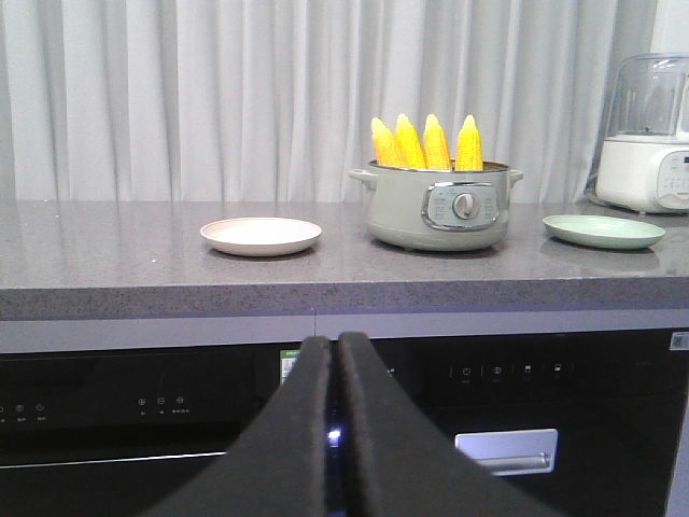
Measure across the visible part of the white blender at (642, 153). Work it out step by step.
Physical size: about 36.9 cm
Edges: (642, 55), (642, 212)
Apparent size = 212 - 55 = 157 px
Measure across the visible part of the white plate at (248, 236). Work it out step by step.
Physical size: about 17.8 cm
Edges: (204, 236), (318, 236)
Apparent size = 318 - 204 = 114 px
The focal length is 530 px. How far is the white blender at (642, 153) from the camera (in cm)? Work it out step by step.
Distance = focal length * physical size / apparent size = 530 * 36.9 / 157 = 124.6 cm
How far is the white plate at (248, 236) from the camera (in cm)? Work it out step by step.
Distance = focal length * physical size / apparent size = 530 * 17.8 / 114 = 82.8 cm
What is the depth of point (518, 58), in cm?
129.8
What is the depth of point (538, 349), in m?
0.777
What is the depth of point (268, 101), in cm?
125.3
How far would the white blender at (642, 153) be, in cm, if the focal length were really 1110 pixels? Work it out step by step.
Distance = focal length * physical size / apparent size = 1110 * 36.9 / 157 = 260.9 cm
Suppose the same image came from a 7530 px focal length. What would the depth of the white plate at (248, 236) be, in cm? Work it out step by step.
Distance = focal length * physical size / apparent size = 7530 * 17.8 / 114 = 1175.7 cm
